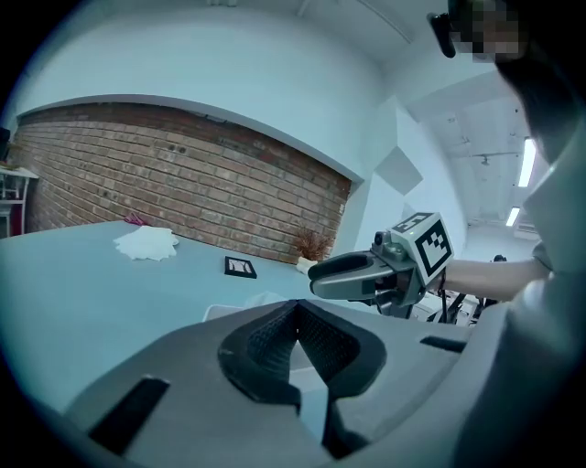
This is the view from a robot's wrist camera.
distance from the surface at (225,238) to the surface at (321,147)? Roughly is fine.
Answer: Roughly 29 inches in a straight line.
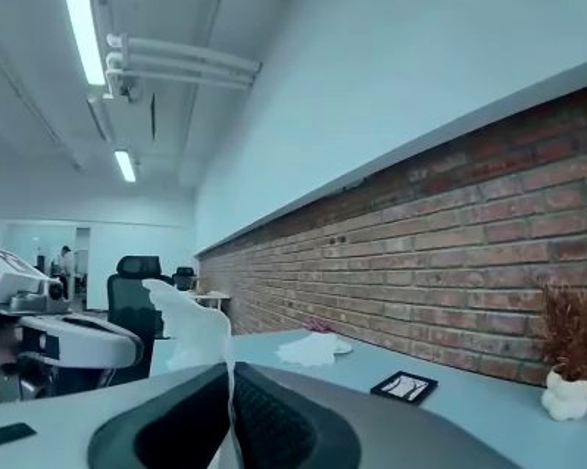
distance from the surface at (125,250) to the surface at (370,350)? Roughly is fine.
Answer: Roughly 192 inches in a straight line.
